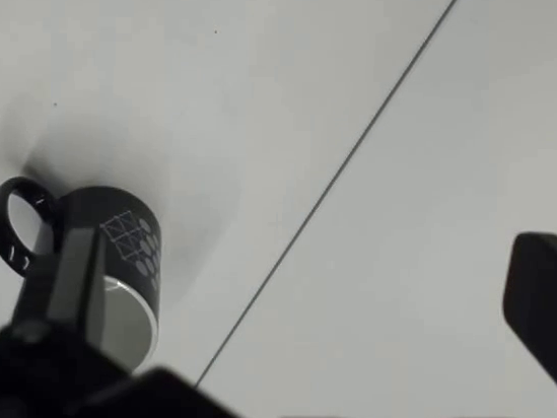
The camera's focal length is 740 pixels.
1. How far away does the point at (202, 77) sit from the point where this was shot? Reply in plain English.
The distance between the lens and the point at (202, 77) is 443 mm.
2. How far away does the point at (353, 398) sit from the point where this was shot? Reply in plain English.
The distance between the lens and the point at (353, 398) is 588 mm.
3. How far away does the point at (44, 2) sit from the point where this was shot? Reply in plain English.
The distance between the lens and the point at (44, 2) is 407 mm.
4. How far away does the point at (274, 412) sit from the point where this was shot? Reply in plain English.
The distance between the lens and the point at (274, 412) is 587 mm.
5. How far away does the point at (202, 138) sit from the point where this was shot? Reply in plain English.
The distance between the lens and the point at (202, 138) is 463 mm.
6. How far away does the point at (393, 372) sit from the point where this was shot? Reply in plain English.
The distance between the lens and the point at (393, 372) is 579 mm.
